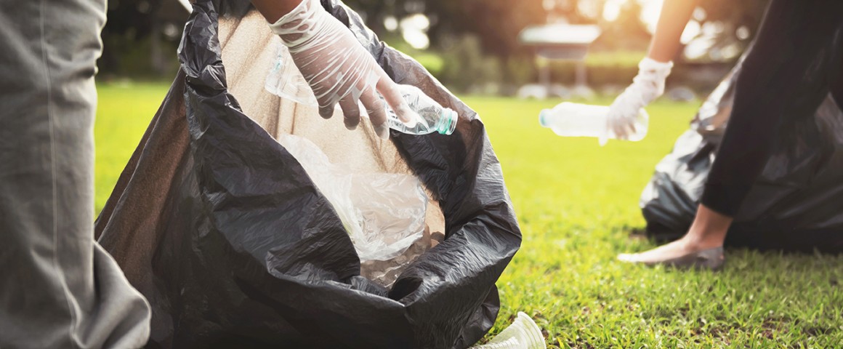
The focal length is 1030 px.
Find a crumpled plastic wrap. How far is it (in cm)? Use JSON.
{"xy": [366, 202], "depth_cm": 154.6}
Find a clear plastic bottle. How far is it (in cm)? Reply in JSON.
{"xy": [588, 121], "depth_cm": 200.3}
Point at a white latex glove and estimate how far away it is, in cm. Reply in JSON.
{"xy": [637, 97], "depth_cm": 192.7}
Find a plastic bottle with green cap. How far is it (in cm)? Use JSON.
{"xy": [425, 113], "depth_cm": 149.2}
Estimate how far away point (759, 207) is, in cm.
204.1
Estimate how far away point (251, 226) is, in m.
1.316
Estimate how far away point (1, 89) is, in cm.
111.8
